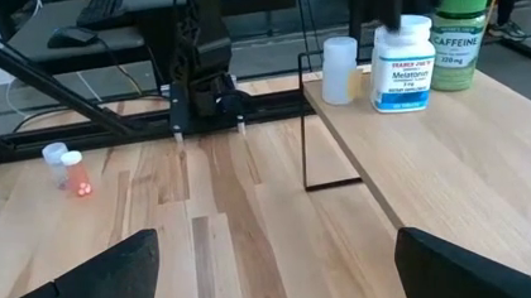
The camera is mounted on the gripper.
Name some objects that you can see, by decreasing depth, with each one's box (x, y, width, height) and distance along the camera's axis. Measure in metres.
1. black computer mouse: [47, 27, 50, 21]; 0.940 m
2. translucent plastic vial: [61, 152, 31, 45]; 0.568 m
3. translucent plastic vial: [42, 143, 26, 46]; 0.564 m
4. translucent plastic vial: [322, 37, 36, 68]; 0.395 m
5. white pill bottle: [370, 15, 65, 97]; 0.369 m

